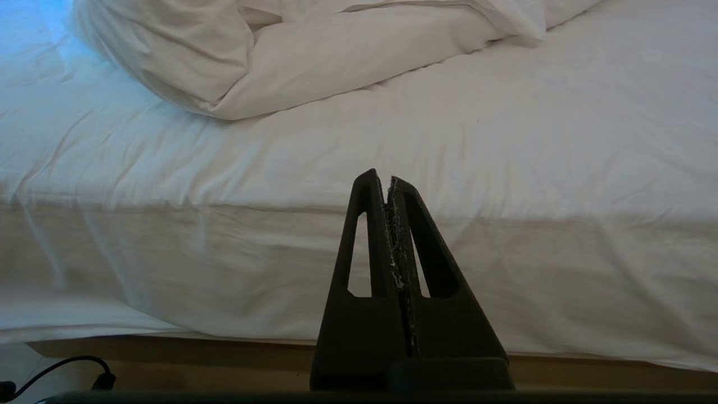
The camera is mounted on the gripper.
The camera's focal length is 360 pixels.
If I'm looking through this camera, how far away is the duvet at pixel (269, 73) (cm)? About 39.5 centimetres.
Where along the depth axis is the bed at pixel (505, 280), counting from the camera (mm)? About 397 millimetres.
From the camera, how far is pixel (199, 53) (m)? About 0.353 metres.
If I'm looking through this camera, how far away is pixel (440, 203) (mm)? About 360 millimetres.
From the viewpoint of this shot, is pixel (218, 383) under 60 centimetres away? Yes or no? No.
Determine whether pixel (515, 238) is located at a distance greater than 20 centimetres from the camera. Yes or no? Yes.
